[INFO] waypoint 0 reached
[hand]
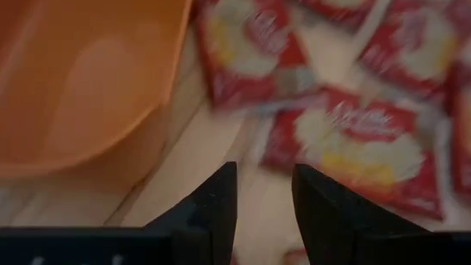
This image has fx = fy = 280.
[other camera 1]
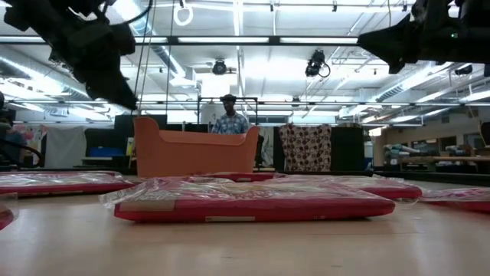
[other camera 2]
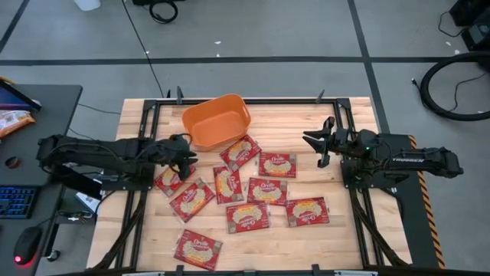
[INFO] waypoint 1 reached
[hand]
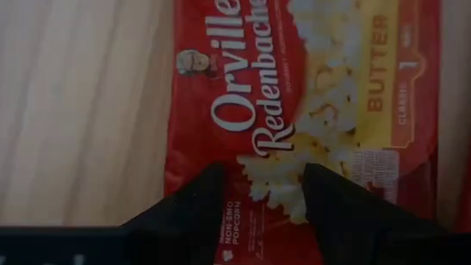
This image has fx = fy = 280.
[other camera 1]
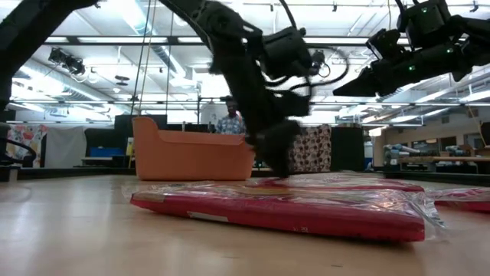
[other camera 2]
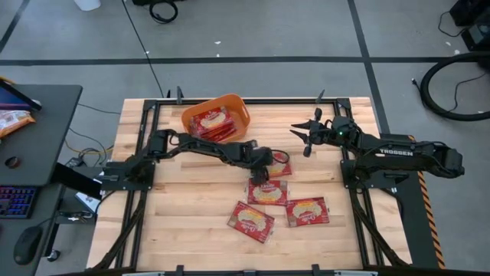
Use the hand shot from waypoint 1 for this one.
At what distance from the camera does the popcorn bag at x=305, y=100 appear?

The camera is separated from the popcorn bag at x=305, y=100 by 102 millimetres.

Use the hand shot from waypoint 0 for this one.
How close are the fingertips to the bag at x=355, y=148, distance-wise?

The bag at x=355, y=148 sits 172 millimetres from the gripper's fingertips.

